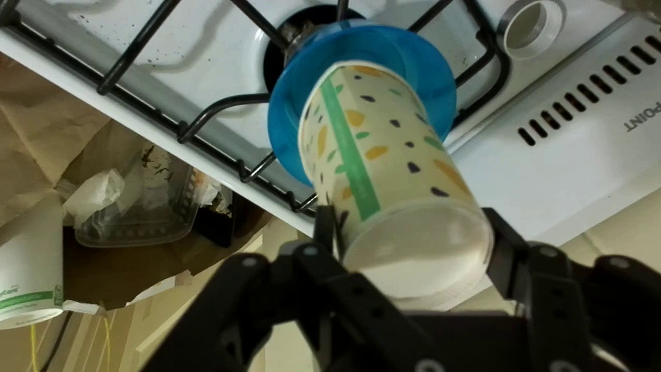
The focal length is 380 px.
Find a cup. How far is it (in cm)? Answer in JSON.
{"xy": [379, 168], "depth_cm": 15.4}
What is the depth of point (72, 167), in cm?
44.2
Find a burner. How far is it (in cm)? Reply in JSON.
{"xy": [315, 16], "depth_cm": 28.6}
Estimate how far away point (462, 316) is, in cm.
9.5
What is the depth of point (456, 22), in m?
0.293
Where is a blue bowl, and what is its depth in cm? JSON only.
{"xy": [354, 39], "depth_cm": 21.3}
